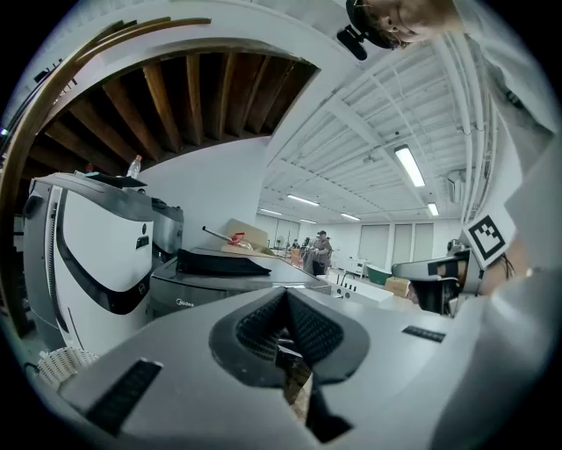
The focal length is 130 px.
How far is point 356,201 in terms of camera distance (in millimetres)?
3914

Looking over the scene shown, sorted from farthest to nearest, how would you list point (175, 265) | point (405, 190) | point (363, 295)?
point (405, 190)
point (363, 295)
point (175, 265)

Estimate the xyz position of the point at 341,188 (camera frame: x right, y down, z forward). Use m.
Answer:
(1.564, -0.986, 3.346)

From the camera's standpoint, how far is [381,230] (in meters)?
4.709

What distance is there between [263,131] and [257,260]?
187.1 cm

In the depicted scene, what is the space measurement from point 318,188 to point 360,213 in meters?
2.336

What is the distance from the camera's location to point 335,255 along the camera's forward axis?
5738mm

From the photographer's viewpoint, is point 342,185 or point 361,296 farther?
point 342,185

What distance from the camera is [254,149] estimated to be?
1785 millimetres

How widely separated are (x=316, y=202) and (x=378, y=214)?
2398 millimetres

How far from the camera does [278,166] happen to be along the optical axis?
2.813 metres

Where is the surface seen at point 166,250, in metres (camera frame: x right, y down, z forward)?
(-0.969, 0.216, 0.877)

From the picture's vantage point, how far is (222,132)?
4.465ft

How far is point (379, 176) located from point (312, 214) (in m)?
3.187

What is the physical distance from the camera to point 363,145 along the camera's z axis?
172.7 centimetres

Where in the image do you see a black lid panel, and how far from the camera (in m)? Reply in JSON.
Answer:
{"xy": [224, 262], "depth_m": 0.496}

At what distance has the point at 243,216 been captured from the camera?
1.772m

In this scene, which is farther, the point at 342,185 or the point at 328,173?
the point at 342,185
